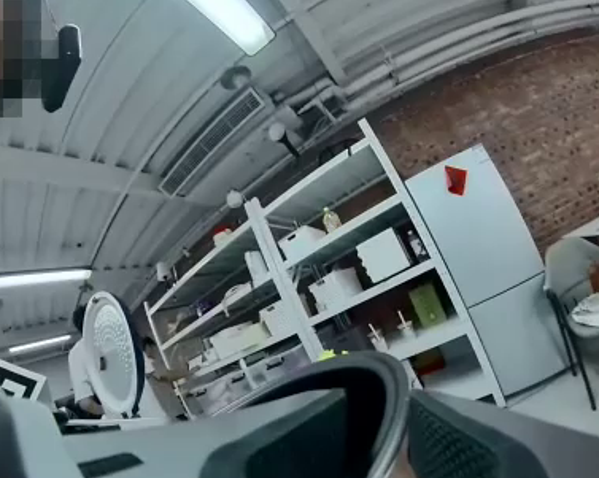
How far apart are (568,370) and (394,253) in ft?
4.42

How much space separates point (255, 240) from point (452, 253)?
158.5cm

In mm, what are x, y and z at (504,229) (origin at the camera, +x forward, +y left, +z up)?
(995, -1086, 91)

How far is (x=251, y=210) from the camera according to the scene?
185.4 centimetres

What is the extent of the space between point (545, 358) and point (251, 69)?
9.282 ft

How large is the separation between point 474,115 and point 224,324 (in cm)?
327.7

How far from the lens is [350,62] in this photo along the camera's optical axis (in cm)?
196.0

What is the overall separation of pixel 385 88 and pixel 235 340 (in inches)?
92.80

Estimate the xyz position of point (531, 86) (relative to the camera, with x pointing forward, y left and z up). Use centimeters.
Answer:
(133.9, -188.3, 149.2)

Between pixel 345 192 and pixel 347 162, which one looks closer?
pixel 347 162

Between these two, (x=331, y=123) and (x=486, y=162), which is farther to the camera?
(x=331, y=123)

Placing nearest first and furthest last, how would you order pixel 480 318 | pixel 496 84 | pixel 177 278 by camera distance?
1. pixel 480 318
2. pixel 496 84
3. pixel 177 278

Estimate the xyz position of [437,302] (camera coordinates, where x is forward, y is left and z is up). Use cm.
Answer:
(131.9, -87.1, -39.9)

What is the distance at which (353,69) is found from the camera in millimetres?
2028

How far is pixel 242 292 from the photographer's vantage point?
187.8 cm

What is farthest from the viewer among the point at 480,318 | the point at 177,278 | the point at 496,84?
the point at 177,278

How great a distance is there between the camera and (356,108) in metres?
1.97

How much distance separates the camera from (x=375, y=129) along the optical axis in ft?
6.84

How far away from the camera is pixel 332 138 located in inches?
89.48

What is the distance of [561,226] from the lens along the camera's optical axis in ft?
3.81

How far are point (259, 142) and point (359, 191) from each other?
97.0cm

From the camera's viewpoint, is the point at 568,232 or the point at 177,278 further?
the point at 177,278

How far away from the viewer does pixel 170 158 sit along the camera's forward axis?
230.7 cm
